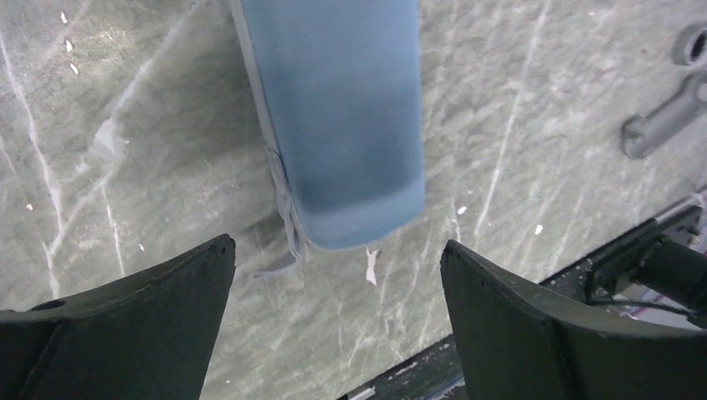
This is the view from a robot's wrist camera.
Measured from the camera, the spot at pixel x=255, y=348 is 0.253m away.
The distance from the spot at pixel x=377, y=223 to the spot at pixel x=382, y=181 is 0.023m.
Of the spot at pixel x=336, y=42 and the spot at pixel x=382, y=181, nearest the camera position is the spot at pixel x=336, y=42.
Between the spot at pixel x=324, y=33 and the spot at pixel x=377, y=223, the object deeper in the scene is the spot at pixel x=377, y=223.
